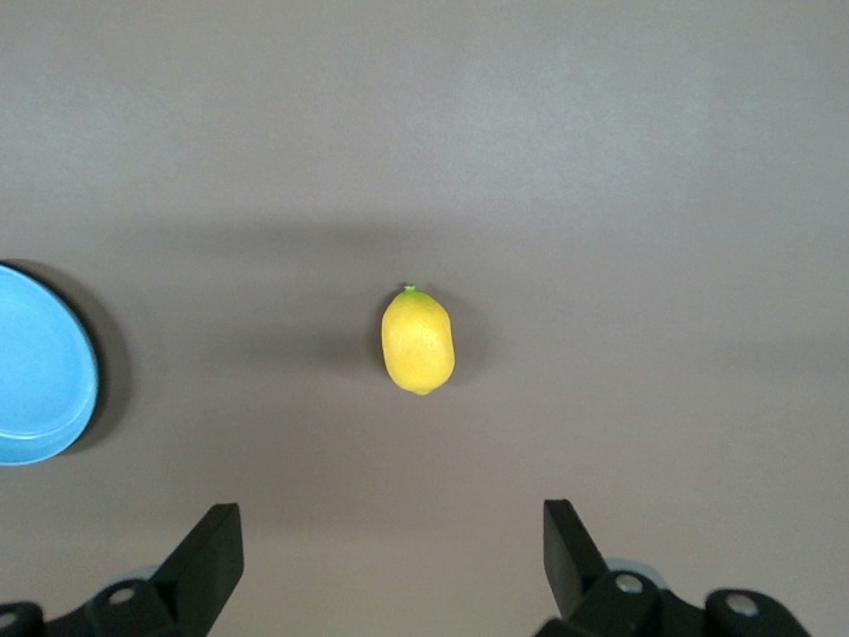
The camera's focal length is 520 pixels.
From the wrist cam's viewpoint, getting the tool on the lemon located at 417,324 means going up.
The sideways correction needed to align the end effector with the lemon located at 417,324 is 0.5 cm right.
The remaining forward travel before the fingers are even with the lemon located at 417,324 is 24.0 cm.
